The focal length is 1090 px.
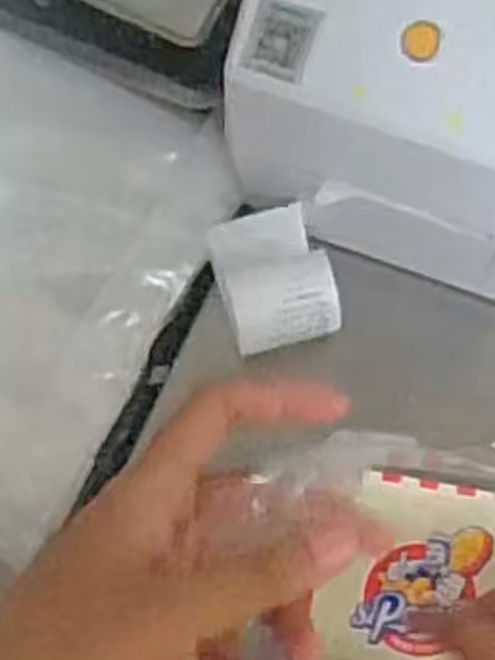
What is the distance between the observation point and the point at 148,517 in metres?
0.316

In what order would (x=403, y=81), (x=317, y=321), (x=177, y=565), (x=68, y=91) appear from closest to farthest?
(x=177, y=565) < (x=403, y=81) < (x=317, y=321) < (x=68, y=91)

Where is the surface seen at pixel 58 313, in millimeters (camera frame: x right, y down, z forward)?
(-105, -8, 622)

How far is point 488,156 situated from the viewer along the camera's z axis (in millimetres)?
507

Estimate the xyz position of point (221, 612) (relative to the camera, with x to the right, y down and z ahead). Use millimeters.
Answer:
(-7, 80, 304)

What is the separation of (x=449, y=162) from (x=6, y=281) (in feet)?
0.849

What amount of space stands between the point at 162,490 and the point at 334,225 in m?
0.322

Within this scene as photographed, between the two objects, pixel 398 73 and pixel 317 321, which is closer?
pixel 398 73

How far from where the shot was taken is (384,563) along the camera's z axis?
18.34 inches

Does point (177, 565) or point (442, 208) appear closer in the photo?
point (177, 565)

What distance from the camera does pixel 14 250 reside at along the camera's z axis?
0.637 metres

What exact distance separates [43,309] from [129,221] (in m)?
0.071

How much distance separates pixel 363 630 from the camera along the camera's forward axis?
0.453 meters

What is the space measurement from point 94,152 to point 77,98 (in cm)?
3.4

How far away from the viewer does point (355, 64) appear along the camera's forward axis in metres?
0.516

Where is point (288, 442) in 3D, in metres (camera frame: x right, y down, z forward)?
(0.013, 0.035, 0.337)

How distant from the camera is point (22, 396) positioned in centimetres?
59.9

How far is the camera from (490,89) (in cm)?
50.7

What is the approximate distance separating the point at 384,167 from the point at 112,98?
7.58 inches

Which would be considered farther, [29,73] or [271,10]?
[29,73]

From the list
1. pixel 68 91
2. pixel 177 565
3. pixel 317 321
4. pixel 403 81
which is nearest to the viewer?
pixel 177 565

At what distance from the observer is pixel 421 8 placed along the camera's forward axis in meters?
0.514

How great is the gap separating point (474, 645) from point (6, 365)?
1.071 ft
